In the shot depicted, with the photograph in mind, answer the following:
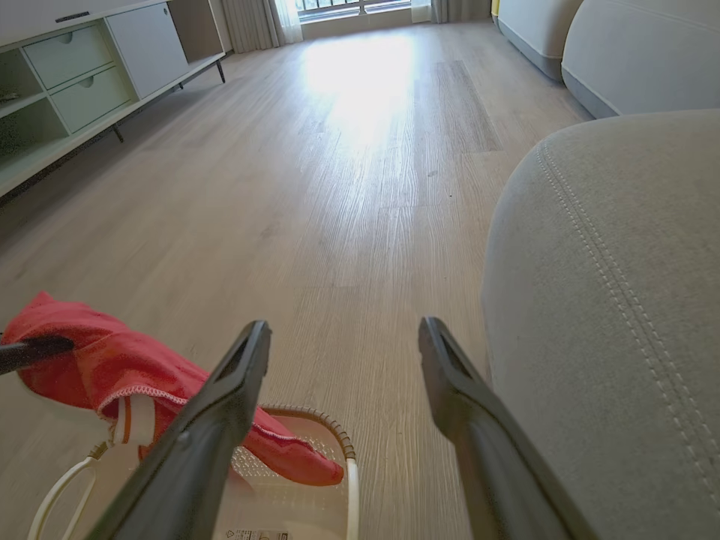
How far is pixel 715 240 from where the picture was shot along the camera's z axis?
229 mm

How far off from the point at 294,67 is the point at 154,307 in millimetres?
2020

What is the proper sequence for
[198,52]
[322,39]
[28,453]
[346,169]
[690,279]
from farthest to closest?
1. [322,39]
2. [198,52]
3. [346,169]
4. [28,453]
5. [690,279]

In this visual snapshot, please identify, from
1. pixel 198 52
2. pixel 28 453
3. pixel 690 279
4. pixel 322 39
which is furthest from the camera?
pixel 322 39

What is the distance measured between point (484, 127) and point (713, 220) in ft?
3.53

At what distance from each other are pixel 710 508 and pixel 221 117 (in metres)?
1.91

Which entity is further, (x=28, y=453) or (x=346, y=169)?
(x=346, y=169)

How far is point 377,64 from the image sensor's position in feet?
6.68

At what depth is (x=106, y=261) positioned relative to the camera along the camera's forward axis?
0.90 m

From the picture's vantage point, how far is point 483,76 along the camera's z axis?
162.5 centimetres

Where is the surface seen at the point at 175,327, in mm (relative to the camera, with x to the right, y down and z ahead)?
(-354, 111, 698)

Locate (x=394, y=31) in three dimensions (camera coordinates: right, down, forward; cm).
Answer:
(24.6, -171.8, 268.1)

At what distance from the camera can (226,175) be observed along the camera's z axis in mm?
1197

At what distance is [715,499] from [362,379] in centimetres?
44.7

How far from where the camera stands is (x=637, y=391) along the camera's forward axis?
21.8 centimetres

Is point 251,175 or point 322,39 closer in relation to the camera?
point 251,175

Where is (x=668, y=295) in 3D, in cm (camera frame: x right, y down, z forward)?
(18.1, 1.5, 22.4)

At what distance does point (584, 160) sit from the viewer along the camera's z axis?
1.117ft

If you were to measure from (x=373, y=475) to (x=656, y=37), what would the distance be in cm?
103.6

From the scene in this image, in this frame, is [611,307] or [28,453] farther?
[28,453]

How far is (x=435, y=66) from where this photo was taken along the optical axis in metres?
1.84

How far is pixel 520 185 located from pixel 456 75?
1532 millimetres

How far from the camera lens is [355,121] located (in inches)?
56.04
